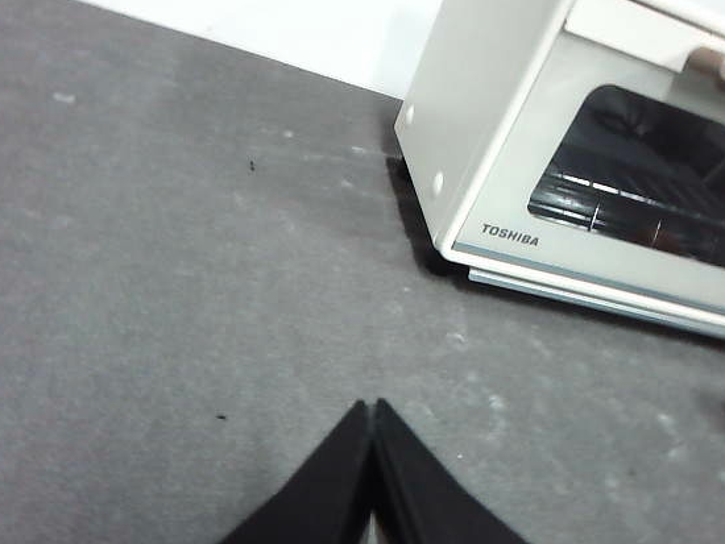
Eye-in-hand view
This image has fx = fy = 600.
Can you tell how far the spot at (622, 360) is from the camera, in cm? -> 41.2 centimeters
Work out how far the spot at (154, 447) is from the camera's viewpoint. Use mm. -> 239 millimeters
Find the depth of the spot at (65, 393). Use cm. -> 24.5 centimeters
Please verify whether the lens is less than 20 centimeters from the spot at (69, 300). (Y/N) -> N
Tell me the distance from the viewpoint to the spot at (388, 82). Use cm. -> 69.8 centimeters
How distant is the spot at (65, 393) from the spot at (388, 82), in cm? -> 54.8 centimeters
